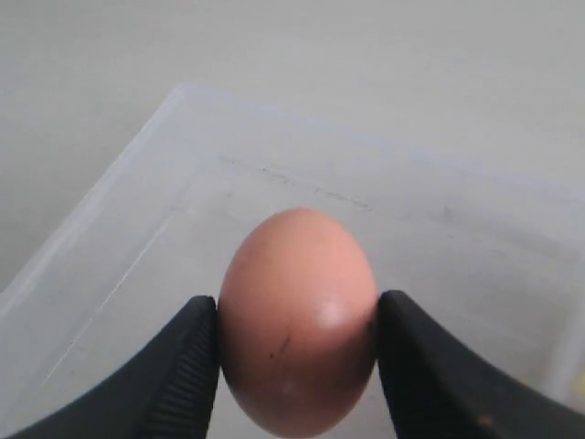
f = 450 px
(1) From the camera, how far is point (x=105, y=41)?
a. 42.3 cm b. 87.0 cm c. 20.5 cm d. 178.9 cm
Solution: a.
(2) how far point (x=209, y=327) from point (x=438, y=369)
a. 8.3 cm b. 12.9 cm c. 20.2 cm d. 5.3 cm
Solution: d.
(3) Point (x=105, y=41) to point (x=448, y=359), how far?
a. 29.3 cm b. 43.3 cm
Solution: b.
